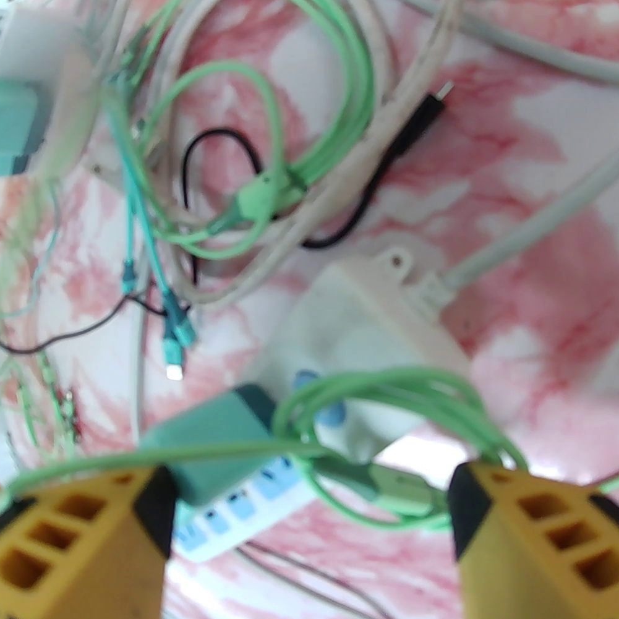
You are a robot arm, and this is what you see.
<question>To grab the teal cube-shaped charger plug @ 239,415, do I steer left or right?</question>
<answer>left</answer>
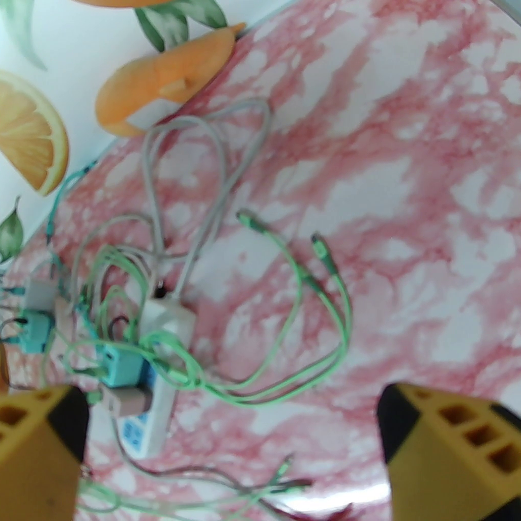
<question>To grab the white power strip @ 143,435, do I steer left or right?</question>
<answer>left</answer>
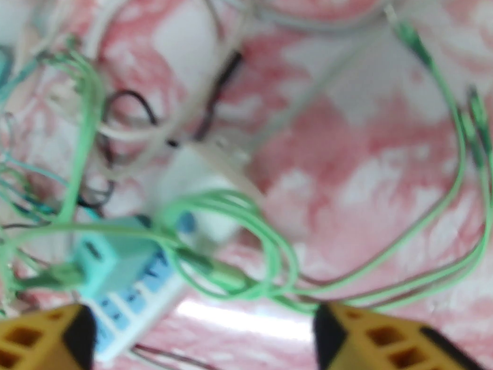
<question>To grab the teal cube-shaped charger plug @ 111,261, do I steer left or right?</question>
<answer>left</answer>
